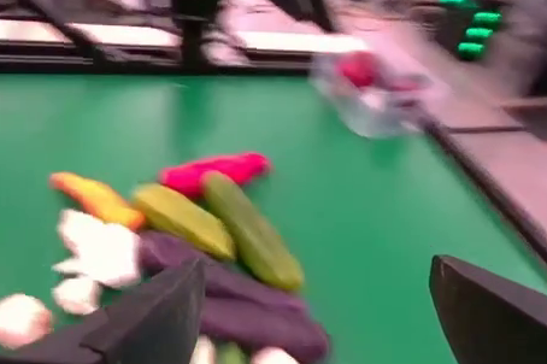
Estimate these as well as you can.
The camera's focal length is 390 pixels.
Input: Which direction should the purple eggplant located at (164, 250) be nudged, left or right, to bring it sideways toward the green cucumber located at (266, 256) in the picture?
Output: Right
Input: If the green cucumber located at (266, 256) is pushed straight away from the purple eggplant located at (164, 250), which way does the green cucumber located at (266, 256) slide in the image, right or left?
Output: Right
